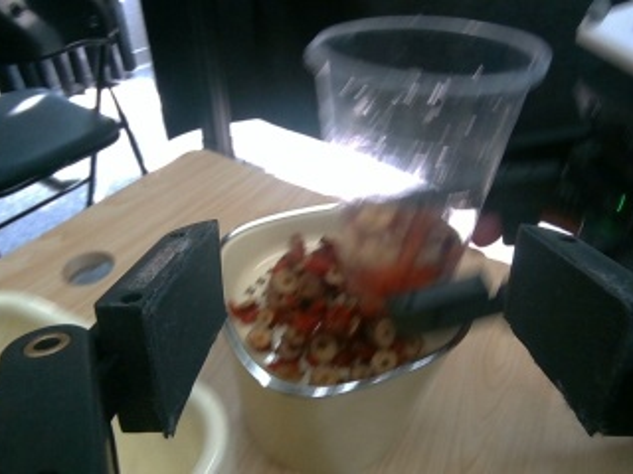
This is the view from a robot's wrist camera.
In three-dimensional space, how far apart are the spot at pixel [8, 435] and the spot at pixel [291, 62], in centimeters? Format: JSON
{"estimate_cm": 154.1}
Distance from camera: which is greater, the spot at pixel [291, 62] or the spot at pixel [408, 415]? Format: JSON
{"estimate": "spot at pixel [291, 62]"}
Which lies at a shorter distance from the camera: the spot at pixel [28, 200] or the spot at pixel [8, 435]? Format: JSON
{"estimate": "spot at pixel [8, 435]"}
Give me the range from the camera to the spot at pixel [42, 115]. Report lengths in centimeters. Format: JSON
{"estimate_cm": 103.4}
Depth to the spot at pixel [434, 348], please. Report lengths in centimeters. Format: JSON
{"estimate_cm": 22.5}
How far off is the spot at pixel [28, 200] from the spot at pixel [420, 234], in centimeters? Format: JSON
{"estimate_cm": 164.4}
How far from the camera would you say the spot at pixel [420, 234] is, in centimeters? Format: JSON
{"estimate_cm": 14.6}
